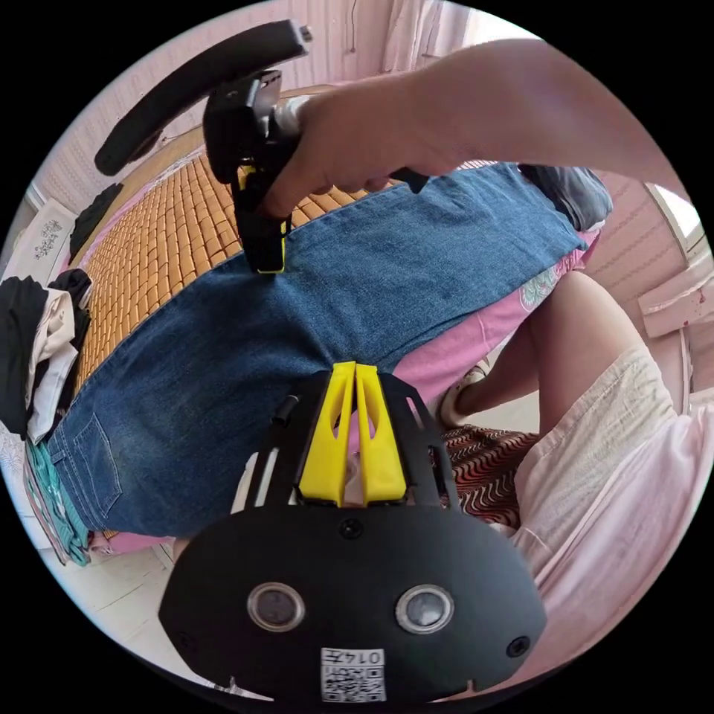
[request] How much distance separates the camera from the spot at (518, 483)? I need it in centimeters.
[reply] About 24.5 centimeters.
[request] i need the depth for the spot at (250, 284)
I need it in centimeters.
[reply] About 25.2 centimeters.
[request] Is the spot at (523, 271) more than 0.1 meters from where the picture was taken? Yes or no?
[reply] Yes.
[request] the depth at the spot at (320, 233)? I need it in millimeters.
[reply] About 284 millimeters.
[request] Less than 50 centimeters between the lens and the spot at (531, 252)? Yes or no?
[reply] Yes.
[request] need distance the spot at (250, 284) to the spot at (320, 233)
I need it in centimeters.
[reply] About 13.2 centimeters.
